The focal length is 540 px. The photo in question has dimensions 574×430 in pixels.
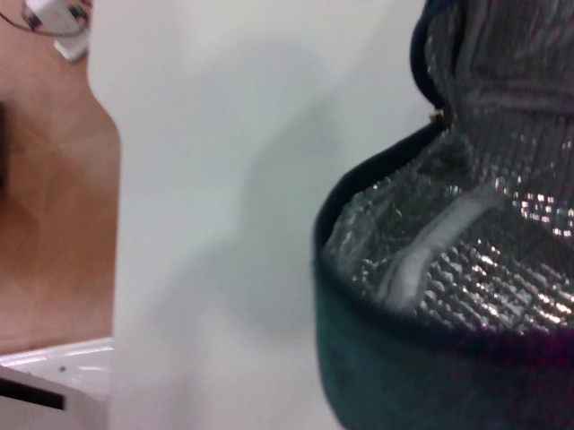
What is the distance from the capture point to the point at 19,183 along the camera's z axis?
4.520ft

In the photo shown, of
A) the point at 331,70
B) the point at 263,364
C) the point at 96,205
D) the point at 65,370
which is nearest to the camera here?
the point at 263,364

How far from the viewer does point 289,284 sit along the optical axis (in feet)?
0.874

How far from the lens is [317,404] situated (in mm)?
244

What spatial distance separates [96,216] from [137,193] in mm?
1069

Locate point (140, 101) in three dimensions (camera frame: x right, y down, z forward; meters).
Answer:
(-0.091, -0.068, 0.324)

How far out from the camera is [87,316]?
1.202m

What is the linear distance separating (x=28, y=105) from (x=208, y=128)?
135.7cm

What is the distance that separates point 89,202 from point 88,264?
160mm

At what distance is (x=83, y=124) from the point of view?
1.416m

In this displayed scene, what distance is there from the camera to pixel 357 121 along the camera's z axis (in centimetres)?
29.5

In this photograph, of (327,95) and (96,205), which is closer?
(327,95)

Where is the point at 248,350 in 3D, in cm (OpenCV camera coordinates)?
(-2.1, 6.4, 25.8)

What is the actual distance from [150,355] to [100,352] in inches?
35.89

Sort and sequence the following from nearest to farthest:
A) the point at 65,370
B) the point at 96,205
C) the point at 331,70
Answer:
the point at 331,70
the point at 65,370
the point at 96,205

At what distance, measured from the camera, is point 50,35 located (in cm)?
142.3

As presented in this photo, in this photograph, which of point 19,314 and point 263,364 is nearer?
point 263,364

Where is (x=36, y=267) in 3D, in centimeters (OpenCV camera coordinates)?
(-59.7, 11.8, 127.6)

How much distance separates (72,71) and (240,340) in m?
1.410

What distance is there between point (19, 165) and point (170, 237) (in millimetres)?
1288

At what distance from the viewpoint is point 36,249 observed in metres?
1.295

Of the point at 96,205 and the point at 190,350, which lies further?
the point at 96,205

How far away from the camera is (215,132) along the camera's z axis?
1.007 feet
